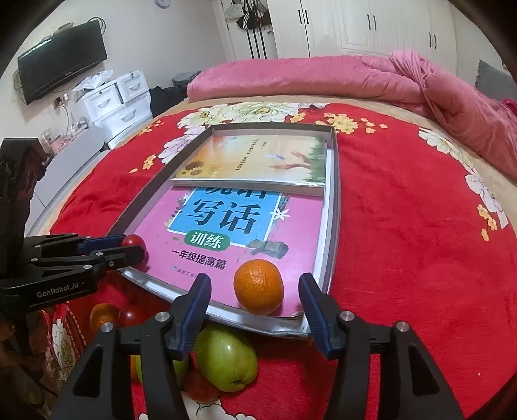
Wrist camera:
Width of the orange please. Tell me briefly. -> The estimated width of the orange is 3.2 cm.
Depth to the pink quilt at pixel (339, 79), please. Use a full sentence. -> The estimated depth of the pink quilt from the camera is 46.4 cm.
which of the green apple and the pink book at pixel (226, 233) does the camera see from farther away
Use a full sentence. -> Between the green apple and the pink book at pixel (226, 233), the one lying at greater depth is the pink book.
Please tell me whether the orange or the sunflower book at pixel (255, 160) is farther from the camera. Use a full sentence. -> Of the orange and the sunflower book at pixel (255, 160), the one with the larger depth is the sunflower book.
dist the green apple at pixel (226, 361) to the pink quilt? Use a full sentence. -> The 3D distance between the green apple and the pink quilt comes to 72.0 cm.
